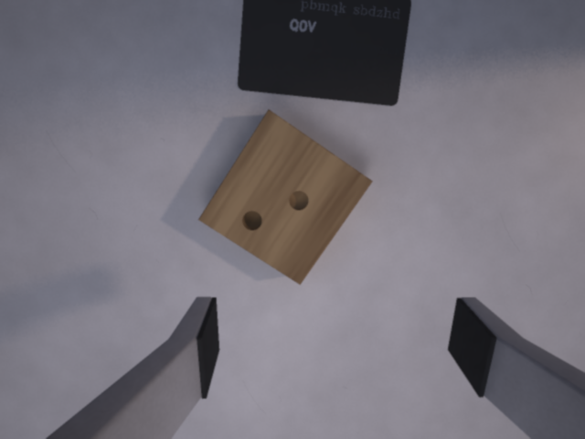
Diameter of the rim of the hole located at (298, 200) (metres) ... 0.01
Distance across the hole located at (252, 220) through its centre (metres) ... 0.01
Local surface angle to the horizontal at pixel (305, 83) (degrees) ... 0
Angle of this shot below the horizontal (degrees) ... 81
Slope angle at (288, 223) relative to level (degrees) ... 0
